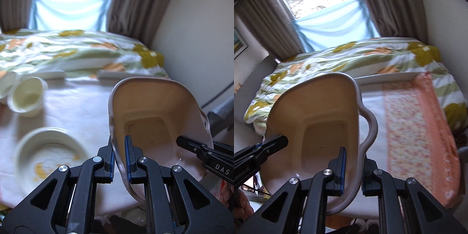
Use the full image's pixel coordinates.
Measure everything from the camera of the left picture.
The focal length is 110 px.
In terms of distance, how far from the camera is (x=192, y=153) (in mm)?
143

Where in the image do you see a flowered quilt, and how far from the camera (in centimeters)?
(57, 48), 66.6 centimeters

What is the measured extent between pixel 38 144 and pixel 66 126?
90 millimetres

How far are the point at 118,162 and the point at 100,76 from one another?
32.3cm

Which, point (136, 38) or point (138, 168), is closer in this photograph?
point (138, 168)

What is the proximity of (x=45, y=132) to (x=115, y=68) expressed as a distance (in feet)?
2.05

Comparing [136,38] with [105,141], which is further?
[136,38]

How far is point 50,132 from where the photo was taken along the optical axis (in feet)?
0.66

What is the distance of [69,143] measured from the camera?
0.21 m

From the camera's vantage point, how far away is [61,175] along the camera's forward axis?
0.200 ft

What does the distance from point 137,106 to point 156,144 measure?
0.07 metres

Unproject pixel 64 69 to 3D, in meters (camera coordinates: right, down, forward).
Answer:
(-0.315, -0.277, 0.562)

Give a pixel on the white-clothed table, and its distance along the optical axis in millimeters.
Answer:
(77, 108), 296 millimeters

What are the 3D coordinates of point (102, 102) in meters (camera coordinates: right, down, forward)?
(-0.044, -0.042, 0.328)

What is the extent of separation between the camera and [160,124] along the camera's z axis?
0.596 feet

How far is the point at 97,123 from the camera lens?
0.959 ft

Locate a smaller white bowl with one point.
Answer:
(3, 86)

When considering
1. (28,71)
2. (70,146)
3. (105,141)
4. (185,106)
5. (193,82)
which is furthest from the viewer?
(193,82)

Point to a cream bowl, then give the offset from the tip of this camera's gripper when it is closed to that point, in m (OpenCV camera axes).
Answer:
(27,95), offset (-0.270, -0.084, 0.110)

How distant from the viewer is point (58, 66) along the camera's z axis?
539 mm

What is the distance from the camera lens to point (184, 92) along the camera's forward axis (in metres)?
0.15
